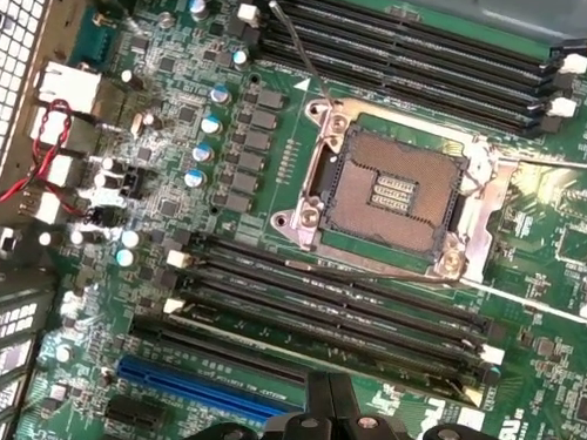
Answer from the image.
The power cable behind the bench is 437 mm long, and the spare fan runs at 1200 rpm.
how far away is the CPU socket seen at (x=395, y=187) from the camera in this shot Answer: 8.8 inches
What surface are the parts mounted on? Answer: They are mounted on a green circuit board.
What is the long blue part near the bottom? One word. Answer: Slot
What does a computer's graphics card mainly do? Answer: It renders images for the display.
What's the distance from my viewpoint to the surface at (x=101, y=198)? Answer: 8.9 inches
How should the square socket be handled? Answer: Avoid touching its delicate contacts, and move only the metal frame or levers around it.
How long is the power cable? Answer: The power cable is 437 mm long.
